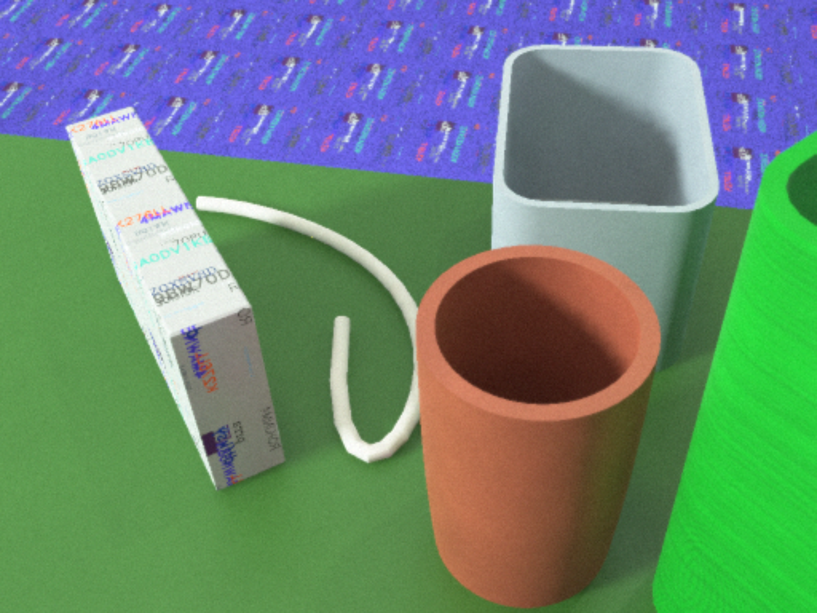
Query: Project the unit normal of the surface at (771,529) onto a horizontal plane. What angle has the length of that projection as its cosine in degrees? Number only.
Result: 0
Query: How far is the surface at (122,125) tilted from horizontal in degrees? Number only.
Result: 0
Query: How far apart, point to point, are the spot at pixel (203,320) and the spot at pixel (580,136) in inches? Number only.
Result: 8
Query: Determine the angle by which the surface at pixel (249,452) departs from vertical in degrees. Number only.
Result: 0
